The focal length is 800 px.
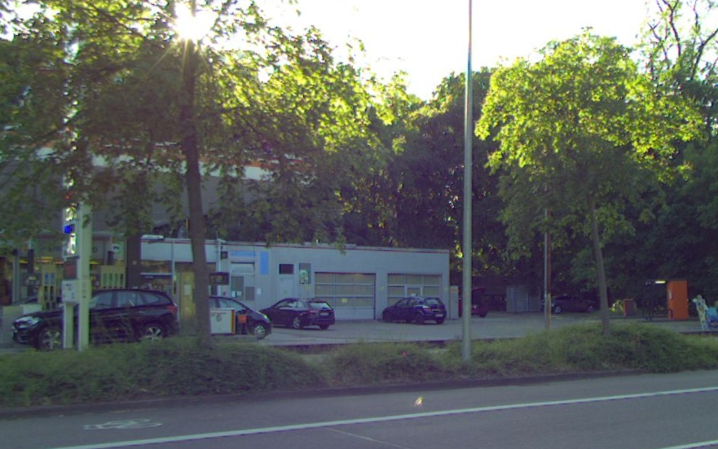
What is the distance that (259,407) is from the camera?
412 inches

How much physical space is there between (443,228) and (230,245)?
85.8 ft

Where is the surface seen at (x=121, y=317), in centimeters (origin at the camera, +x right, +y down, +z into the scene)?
(-391, 147, 1311)

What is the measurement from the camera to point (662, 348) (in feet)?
57.7

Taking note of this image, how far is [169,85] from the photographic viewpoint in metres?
10.8

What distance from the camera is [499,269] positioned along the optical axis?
64409mm

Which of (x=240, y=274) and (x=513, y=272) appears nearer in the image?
(x=240, y=274)

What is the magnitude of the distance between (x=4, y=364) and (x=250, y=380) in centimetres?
354

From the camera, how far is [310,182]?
1345 cm

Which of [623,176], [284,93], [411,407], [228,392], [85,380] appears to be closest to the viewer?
[411,407]

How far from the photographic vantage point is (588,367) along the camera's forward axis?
16.1m

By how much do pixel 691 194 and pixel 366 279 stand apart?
62.9 ft

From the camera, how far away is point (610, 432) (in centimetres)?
813

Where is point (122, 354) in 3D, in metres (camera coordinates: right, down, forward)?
(-3.62, 1.91, 12.18)

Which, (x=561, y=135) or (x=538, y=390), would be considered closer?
(x=538, y=390)

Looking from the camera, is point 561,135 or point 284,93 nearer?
point 284,93

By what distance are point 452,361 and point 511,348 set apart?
1.54m

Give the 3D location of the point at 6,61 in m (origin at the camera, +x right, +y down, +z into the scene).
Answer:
(-5.64, -2.50, 12.98)

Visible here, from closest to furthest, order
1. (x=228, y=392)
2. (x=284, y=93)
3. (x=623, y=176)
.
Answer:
1. (x=228, y=392)
2. (x=284, y=93)
3. (x=623, y=176)

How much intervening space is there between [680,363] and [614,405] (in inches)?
320

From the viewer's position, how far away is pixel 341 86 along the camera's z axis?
39.5 ft

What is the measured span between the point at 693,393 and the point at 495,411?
11.3 feet

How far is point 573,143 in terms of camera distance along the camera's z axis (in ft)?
54.5
